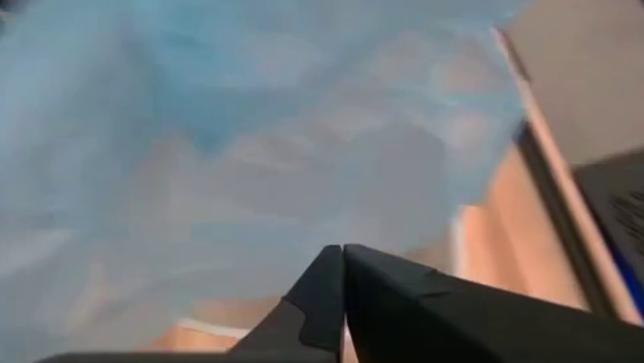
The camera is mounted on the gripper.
Input: Estimate the true distance between the spot at pixel (x=588, y=74) and the spot at pixel (x=643, y=227). Answer in inches. Return JSON.
Output: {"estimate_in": 38.9}
Input: How far back from the spot at pixel (x=643, y=227) is the spot at pixel (x=625, y=85) along the optical axis? Answer in inches. Return JSON.
Output: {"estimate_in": 29.6}
Input: Estimate the depth separation of the spot at pixel (x=588, y=74) relative to the spot at pixel (x=363, y=350). Answer in inches. Return JSON.
Output: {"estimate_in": 55.2}
Input: distance camera the spot at pixel (x=516, y=207)
Answer in inches. Return JSON.
Output: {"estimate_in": 20.9}
Input: Please determine how far apart the spot at pixel (x=618, y=108) and the spot at pixel (x=516, y=207) are. Answer in inches. Return JSON.
Output: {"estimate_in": 45.3}
Input: Tell me the distance from the viewpoint to the spot at pixel (x=618, y=108). Answer in inches. Return JSON.
Output: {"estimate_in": 55.0}
Input: Where along the depth axis is the spot at pixel (x=605, y=193), counting from the camera? Answer in inches. Return JSON.
Output: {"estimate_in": 28.2}
Input: Measure how far the spot at pixel (x=363, y=350) and the spot at pixel (x=625, y=85) are from each other. Answer in inches. Return JSON.
Output: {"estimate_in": 67.4}
